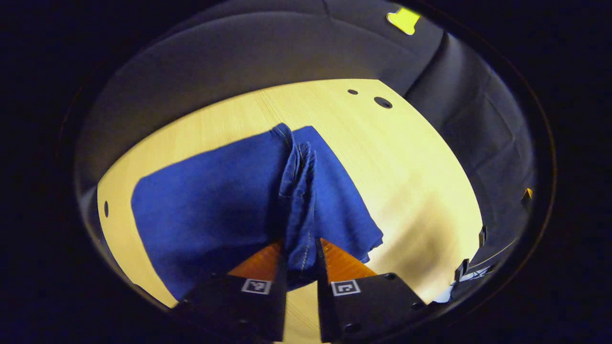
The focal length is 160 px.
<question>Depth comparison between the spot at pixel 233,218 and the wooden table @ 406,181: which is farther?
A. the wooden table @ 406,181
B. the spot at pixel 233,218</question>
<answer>A</answer>
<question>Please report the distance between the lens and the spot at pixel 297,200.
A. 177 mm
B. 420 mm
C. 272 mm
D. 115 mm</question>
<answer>A</answer>
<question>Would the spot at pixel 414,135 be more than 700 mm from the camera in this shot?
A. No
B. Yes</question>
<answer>A</answer>
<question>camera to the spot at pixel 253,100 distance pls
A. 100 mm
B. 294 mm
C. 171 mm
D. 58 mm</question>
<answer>B</answer>
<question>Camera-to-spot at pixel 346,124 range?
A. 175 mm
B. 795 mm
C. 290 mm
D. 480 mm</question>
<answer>C</answer>
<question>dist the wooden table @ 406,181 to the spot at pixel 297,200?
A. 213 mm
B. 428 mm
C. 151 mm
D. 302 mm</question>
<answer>A</answer>
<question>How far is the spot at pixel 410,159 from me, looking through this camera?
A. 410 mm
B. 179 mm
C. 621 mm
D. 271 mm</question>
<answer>D</answer>
